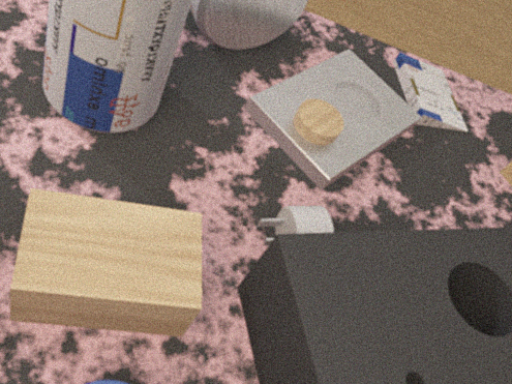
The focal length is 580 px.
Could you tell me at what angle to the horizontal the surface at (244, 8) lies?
90°.
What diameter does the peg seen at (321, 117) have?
3cm.
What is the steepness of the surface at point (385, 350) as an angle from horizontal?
0°.
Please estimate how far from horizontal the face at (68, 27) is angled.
90°.
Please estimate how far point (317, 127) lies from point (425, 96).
13cm.
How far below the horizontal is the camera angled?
50°.
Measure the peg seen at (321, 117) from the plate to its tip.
1cm.
